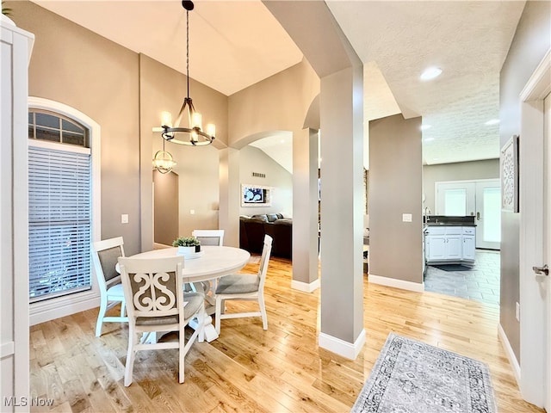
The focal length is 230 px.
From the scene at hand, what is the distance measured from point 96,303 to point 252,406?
2630mm

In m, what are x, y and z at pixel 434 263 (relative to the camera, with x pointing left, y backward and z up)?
(-3.49, -4.97, -1.26)

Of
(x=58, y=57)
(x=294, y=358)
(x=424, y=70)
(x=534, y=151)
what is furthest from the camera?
(x=58, y=57)

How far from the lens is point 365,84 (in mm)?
2762

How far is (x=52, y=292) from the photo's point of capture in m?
2.64

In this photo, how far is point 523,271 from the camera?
59.9 inches

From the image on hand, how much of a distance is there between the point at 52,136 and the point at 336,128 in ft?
10.7

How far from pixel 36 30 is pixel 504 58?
4.80 m

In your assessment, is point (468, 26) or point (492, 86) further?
point (492, 86)

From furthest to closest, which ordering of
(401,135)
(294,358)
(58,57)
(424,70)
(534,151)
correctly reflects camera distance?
(401,135) → (58,57) → (424,70) → (294,358) → (534,151)

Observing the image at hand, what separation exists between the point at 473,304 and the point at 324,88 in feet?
10.7

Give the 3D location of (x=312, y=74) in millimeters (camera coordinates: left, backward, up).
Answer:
(-482, -2977, 1740)

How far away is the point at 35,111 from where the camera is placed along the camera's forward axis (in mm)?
2557

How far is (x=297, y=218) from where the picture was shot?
11.5ft

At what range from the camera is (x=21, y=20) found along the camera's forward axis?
245 cm

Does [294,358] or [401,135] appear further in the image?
[401,135]

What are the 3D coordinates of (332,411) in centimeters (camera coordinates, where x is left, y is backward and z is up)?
(-36, -141, -128)

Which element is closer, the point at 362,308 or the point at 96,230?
the point at 362,308

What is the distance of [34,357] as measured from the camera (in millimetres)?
1885

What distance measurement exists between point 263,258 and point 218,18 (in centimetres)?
283

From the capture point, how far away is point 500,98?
220 centimetres

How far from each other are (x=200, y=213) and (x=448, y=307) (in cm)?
629

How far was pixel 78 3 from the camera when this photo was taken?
2545 millimetres
